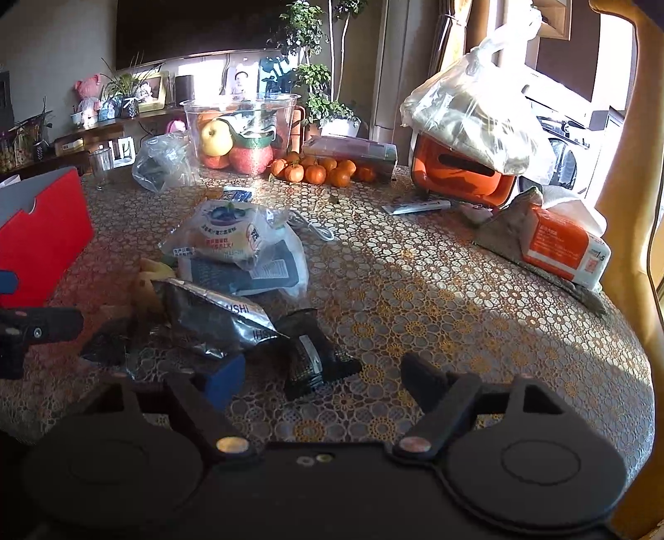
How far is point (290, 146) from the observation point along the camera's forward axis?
56.4 centimetres

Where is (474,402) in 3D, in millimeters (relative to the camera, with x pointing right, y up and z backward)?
(41, -33, -74)

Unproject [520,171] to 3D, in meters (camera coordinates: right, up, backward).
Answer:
(0.300, 0.173, -0.386)

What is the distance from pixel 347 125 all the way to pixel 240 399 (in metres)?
1.630

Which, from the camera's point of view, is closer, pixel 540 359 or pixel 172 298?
pixel 172 298

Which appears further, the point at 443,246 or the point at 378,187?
the point at 378,187

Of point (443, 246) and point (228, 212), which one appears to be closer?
point (228, 212)

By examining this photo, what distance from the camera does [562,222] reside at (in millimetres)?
321

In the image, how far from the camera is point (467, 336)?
0.868ft

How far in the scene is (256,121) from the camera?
19.27 inches

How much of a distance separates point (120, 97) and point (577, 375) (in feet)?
7.855

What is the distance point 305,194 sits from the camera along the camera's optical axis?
1.590ft

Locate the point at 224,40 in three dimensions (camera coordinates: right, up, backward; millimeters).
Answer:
(-599, 1432, -1332)

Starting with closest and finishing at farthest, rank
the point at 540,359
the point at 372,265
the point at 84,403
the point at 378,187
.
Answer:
1. the point at 84,403
2. the point at 540,359
3. the point at 372,265
4. the point at 378,187

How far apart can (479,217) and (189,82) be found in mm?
1878

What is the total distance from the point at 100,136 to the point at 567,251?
90.77 inches

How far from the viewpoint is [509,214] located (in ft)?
1.393

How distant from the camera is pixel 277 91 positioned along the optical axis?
1629mm

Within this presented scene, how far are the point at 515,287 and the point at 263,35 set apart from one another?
1.857 meters

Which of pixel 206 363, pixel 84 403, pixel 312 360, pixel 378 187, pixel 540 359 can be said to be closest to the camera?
pixel 84 403

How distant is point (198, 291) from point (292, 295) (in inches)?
3.94

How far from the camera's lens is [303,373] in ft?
0.640

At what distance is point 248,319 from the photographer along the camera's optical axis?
198 mm
